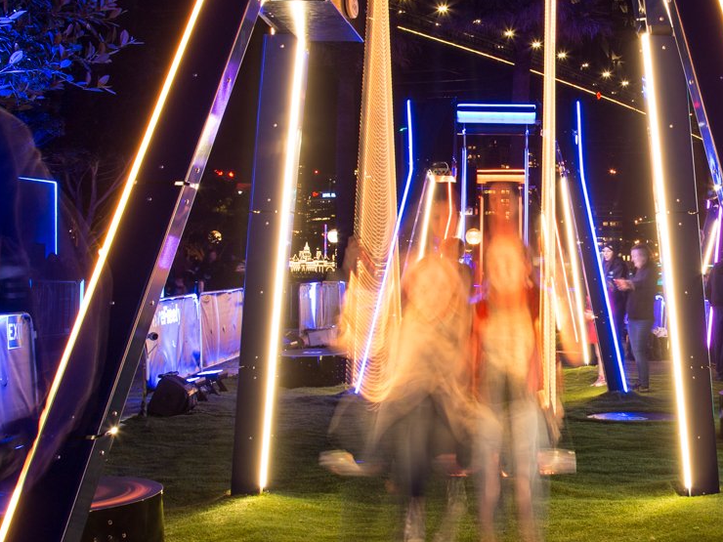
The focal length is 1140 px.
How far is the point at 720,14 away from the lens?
4353mm

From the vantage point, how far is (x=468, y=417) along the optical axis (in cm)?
652

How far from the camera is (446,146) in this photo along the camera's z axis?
55.8ft

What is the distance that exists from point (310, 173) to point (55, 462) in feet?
154

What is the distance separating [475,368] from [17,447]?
4213 mm

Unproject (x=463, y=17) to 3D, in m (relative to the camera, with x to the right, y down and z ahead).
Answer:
(2.83, -6.99, 31.09)

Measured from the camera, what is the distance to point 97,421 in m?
4.28

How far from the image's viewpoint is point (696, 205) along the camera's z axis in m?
7.80

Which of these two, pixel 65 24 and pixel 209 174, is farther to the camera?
pixel 209 174

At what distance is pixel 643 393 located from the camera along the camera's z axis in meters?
14.8

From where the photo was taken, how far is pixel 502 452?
693cm

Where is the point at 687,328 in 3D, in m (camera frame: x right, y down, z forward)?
(2.34, 0.42, 7.92)

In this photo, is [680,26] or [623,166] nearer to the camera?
[680,26]

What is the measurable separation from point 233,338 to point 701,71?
1416 centimetres

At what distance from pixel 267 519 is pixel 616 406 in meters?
6.79

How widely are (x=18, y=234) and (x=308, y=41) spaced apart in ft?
18.3

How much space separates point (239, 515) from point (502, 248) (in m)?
2.44

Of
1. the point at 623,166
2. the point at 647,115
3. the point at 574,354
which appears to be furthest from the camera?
the point at 623,166

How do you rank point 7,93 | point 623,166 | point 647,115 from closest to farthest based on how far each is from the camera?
point 647,115
point 7,93
point 623,166

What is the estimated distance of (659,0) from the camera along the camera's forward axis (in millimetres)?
6894

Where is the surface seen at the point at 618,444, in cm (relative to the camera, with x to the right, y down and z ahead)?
(239, 162, 1037)

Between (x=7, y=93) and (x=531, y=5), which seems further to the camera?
(x=531, y=5)

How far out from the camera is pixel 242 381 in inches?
331
